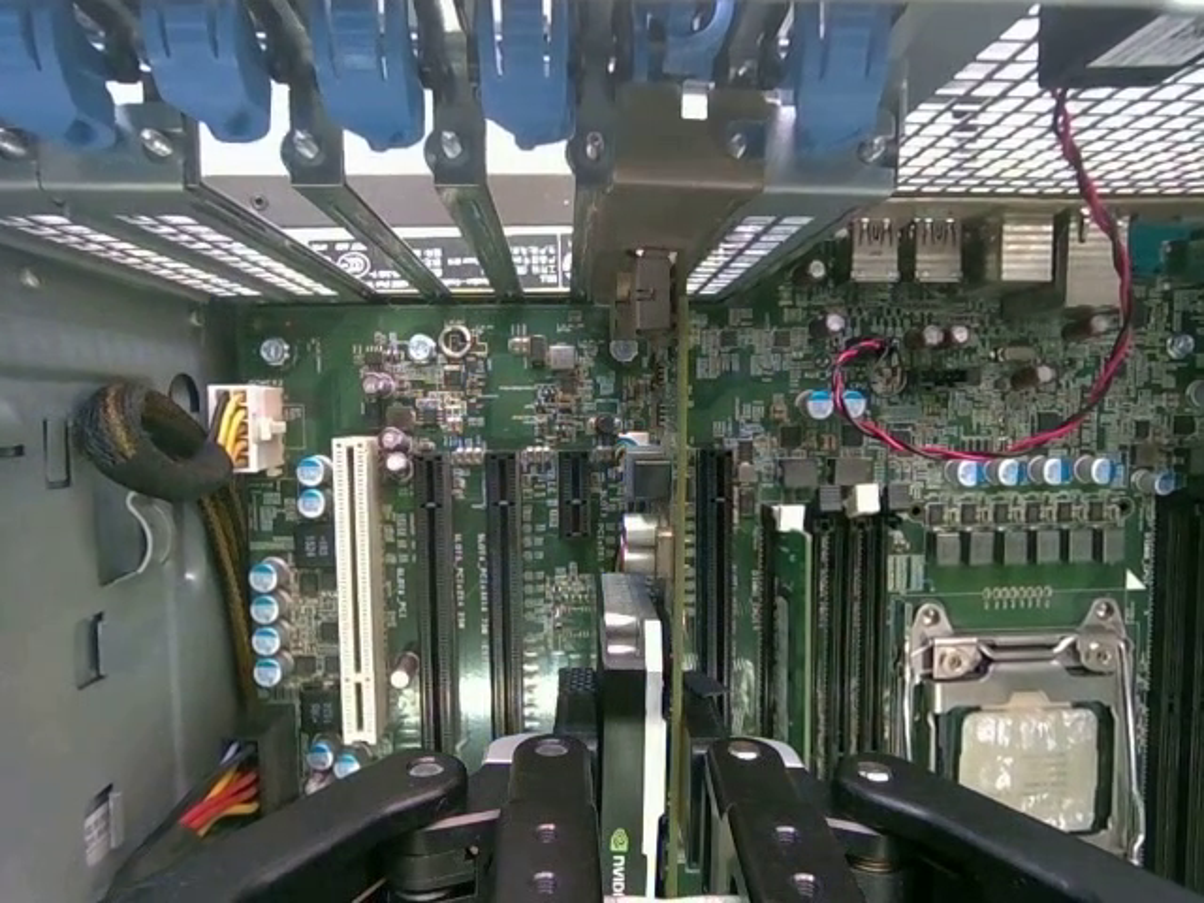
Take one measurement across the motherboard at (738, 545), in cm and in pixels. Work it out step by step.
Real size ≈ 27.3 cm
Endpoints: (250, 519), (1151, 568)
Size in pixels = √((1151 - 250)² + (568 - 519)²) = 902 px
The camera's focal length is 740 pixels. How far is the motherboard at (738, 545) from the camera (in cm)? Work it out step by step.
Depth = focal length × real size / size in pixels = 740 × 27.3 / 902 = 22.4 cm
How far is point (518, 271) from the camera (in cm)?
18.5
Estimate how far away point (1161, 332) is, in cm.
22.4
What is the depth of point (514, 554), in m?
0.217
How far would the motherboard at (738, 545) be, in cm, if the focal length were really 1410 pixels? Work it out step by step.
Depth = focal length × real size / size in pixels = 1410 × 27.3 / 902 = 42.7 cm
